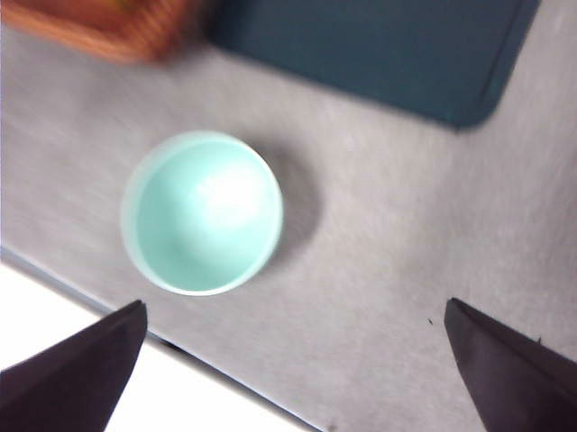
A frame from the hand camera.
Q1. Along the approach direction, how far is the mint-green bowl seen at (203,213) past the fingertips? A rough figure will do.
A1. The mint-green bowl seen at (203,213) is 22 cm ahead.

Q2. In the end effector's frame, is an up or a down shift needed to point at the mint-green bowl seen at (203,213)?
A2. To aim directly at the mint-green bowl seen at (203,213), the end effector must shift, in its own frame, down.

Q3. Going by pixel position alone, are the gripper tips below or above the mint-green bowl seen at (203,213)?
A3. The gripper tips appear below the mint-green bowl seen at (203,213) in the picture.

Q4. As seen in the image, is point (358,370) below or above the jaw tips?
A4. Point (358,370) appears below the jaw tips in the image.

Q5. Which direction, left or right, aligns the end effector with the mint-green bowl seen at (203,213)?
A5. Left for the mint-green bowl seen at (203,213).

